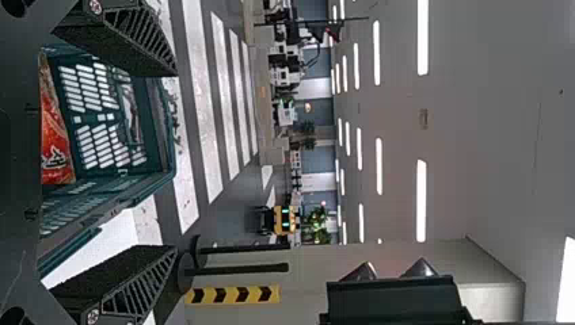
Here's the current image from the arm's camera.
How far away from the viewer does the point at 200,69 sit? 10.4 feet
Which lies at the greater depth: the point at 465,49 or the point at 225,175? the point at 225,175
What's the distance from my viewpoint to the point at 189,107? 9.2 feet
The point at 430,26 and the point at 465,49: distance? 3.0 feet
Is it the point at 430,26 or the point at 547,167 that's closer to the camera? the point at 547,167
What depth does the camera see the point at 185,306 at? 8.1 feet
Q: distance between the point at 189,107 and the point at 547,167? 9.4 feet
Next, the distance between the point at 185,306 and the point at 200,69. 7.6 feet
